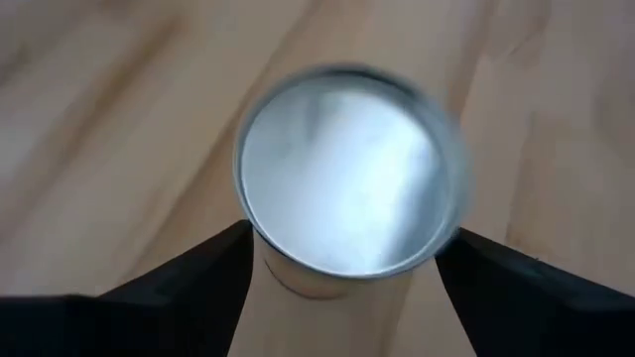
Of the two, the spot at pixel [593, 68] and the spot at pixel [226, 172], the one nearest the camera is the spot at pixel [226, 172].
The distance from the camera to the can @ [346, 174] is 94 mm.
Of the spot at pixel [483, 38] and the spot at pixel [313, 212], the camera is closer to the spot at pixel [313, 212].
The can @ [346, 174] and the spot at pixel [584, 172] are 214 mm apart.
